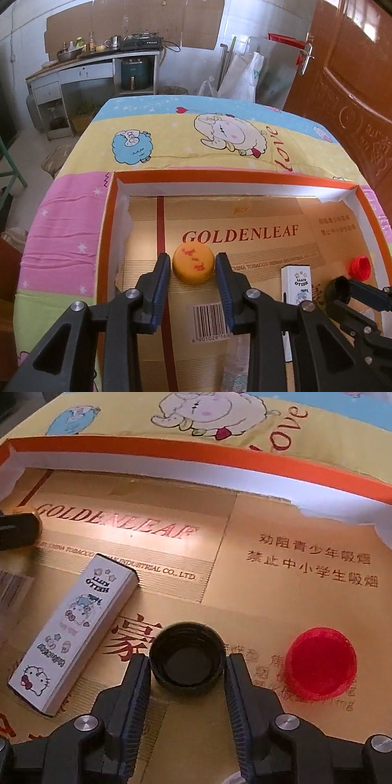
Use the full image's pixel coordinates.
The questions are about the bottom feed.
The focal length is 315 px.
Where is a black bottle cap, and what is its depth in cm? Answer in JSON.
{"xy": [188, 659], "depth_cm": 12.1}
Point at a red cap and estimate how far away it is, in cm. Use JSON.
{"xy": [320, 663], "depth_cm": 11.5}
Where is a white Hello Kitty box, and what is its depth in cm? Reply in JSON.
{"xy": [79, 636], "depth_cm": 12.6}
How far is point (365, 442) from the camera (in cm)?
23.6
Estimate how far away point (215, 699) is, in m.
0.12
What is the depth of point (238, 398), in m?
0.28
